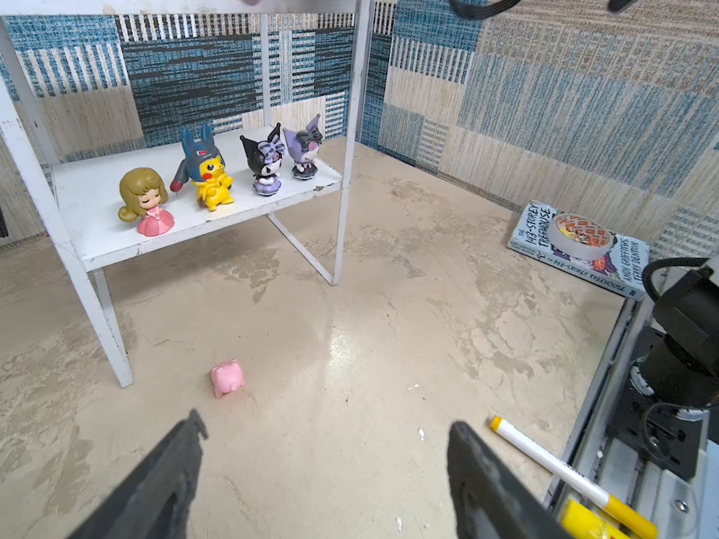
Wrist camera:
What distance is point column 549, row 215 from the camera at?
Around 675 mm.
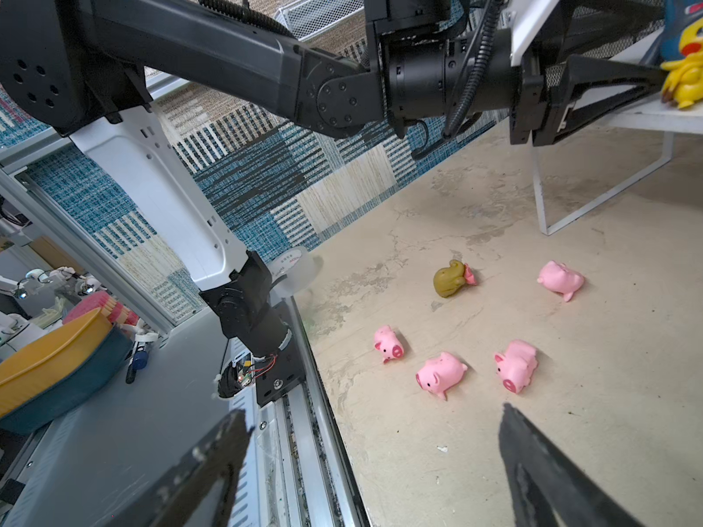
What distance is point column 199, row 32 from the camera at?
Around 254 mm.
